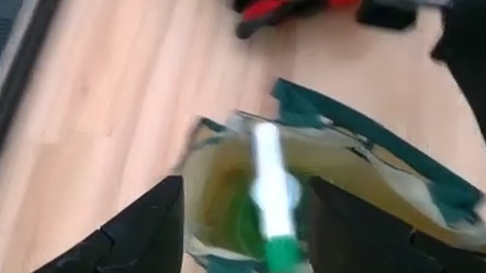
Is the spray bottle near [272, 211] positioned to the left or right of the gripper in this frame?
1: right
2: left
1

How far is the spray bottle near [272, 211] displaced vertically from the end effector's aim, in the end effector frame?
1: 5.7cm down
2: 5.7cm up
1

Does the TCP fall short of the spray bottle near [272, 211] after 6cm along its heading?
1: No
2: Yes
2

